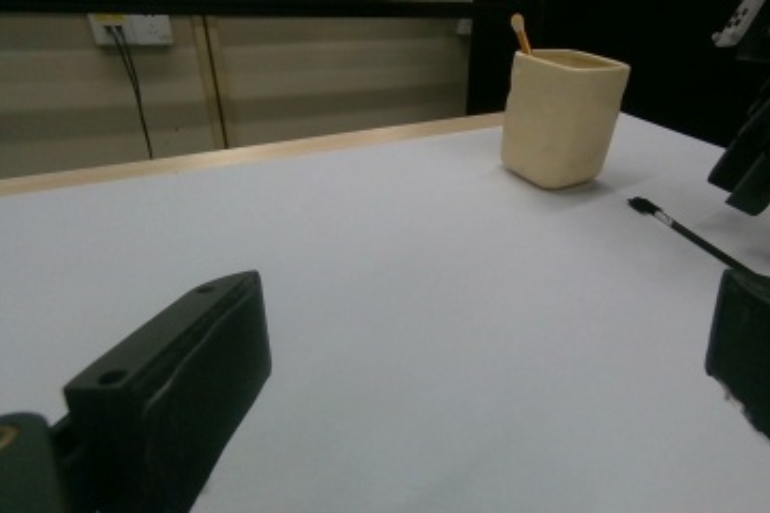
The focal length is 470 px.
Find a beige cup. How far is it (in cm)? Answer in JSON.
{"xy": [567, 84], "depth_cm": 37.8}
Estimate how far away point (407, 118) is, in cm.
178.8
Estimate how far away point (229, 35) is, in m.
1.33
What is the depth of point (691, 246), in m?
0.37
